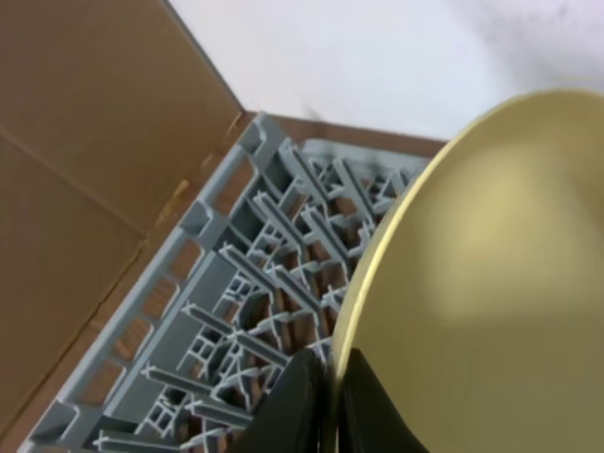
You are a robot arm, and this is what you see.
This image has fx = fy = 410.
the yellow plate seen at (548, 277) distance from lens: 144 millimeters
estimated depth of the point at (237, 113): 588 millimeters
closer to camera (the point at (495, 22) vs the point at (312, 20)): The point at (495, 22)
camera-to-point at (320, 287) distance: 377 millimeters
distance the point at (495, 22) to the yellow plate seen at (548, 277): 221 millimeters
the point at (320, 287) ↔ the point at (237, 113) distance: 322 millimeters
